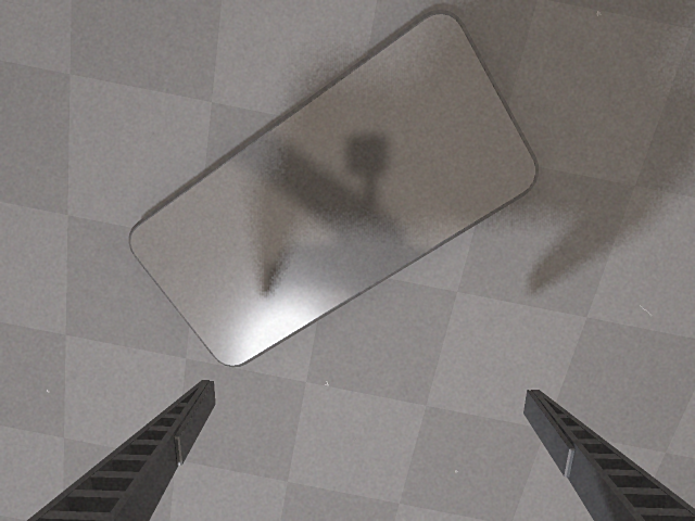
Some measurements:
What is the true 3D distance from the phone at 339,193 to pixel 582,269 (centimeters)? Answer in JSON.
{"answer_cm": 10.8}
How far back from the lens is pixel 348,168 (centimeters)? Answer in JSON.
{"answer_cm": 15.8}
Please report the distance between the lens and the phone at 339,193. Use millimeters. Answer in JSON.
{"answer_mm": 161}
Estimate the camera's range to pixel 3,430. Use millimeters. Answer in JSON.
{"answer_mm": 206}
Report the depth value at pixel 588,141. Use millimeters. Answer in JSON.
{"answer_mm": 159}
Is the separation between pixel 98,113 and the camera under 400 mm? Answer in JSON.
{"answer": true}
